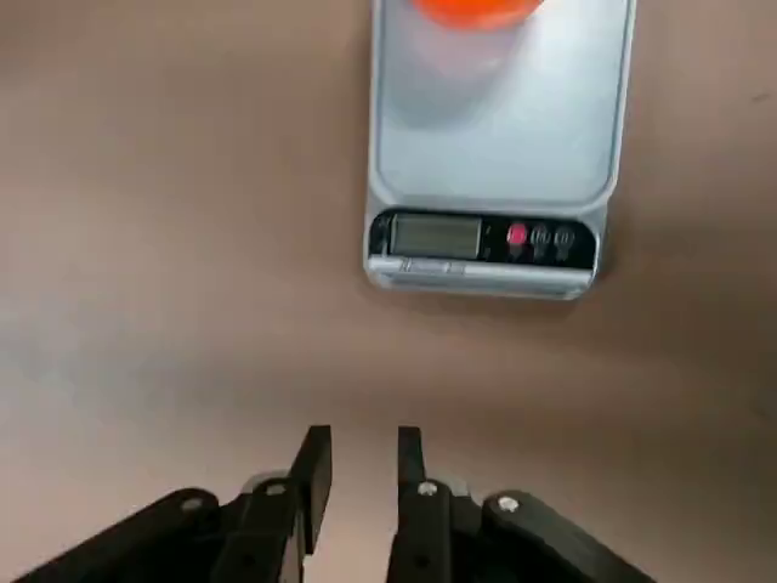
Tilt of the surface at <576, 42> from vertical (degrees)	90
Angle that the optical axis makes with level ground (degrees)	80
